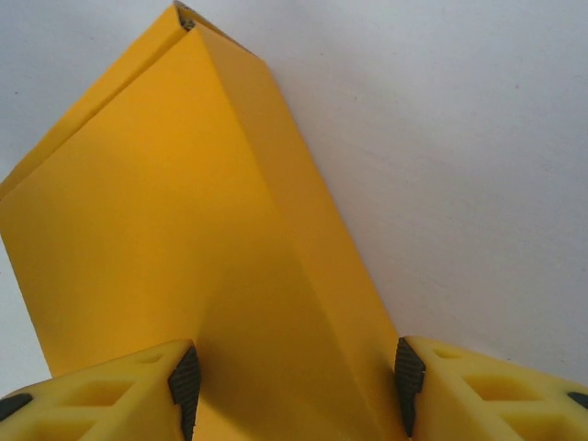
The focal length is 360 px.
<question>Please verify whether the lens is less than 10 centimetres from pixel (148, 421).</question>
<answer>Yep.</answer>
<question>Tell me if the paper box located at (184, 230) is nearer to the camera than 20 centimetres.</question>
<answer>Yep.</answer>
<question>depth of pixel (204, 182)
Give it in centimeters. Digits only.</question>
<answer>8.4</answer>
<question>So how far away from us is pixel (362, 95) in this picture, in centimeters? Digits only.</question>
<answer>10.9</answer>
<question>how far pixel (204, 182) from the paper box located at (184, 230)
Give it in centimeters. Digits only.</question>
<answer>1.4</answer>
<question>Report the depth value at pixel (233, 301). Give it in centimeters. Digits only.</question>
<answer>8.6</answer>
